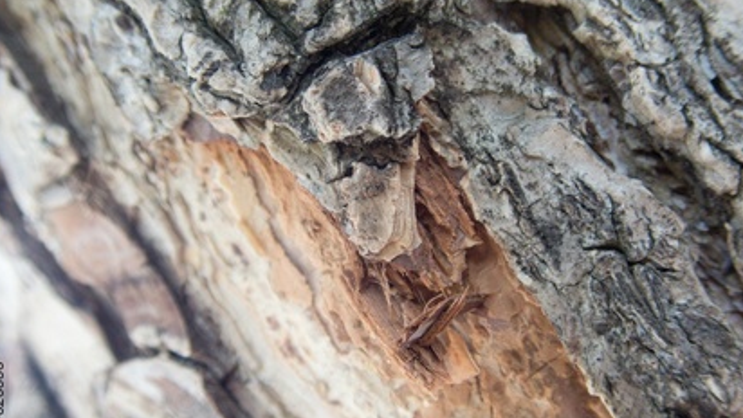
Where along the depth axis is the splinter of wood @ 439,318, counting from the camera? In inches, please. Round it.
Answer:
5 inches
